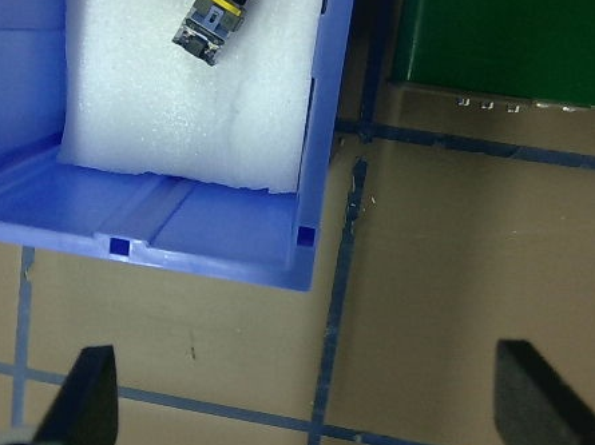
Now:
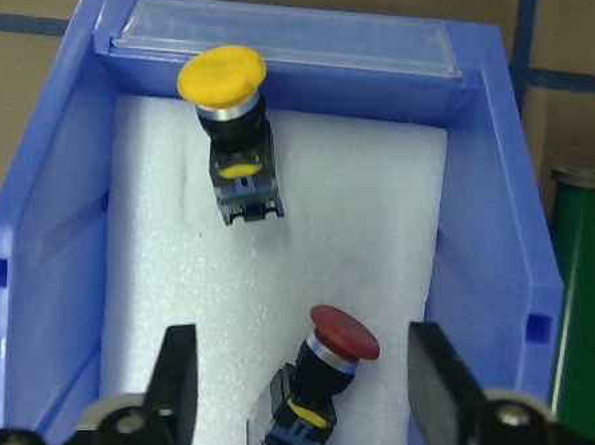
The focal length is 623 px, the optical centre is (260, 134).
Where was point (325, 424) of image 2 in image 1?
[236, 11]
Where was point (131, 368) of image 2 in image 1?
[89, 0]
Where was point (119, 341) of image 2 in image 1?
out of view
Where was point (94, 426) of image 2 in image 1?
on the gripper
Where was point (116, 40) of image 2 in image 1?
out of view
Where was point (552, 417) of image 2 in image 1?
on the gripper
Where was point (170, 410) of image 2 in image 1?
on the gripper
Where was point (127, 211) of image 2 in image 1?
out of view
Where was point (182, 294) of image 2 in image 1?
out of view
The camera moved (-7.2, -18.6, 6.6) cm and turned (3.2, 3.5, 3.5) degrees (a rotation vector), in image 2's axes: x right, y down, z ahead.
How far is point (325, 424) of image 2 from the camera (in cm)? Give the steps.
In image 1: (236, 11)
Lens distortion: small
Corrected for the turn = (236, 11) rotated by (-3.2, -3.5, -3.5) degrees = (192, 49)
Shift in y = 49 − 424 = -375 px
Pixels from centre = 49 − 134 = -85 px
Depth = (focal length × move down − pixels from centre × move ahead) ÷ shift = (623 × (-18.6) − (-85) × 6.6) ÷ (-375) = (-11587.8 − (-561)) ÷ (-375) = -11026.8 ÷ (-375) = 29.4 cm
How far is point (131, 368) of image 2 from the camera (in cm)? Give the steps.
In image 1: (89, 0)
Lens distortion: small
Corrected for the turn = (89, 0) rotated by (-3.2, -3.5, -3.5) degrees = (42, 46)
Shift in y = 46 − 368 = -322 px
Pixels from centre = 46 − 134 = -88 px
Depth = (focal length × move down − pixels from centre × move ahead) ÷ shift = (623 × (-18.6) − (-88) × 6.6) ÷ (-322) = (-11587.8 − (-580.8)) ÷ (-322) = -11007 ÷ (-322) = 34.2 cm
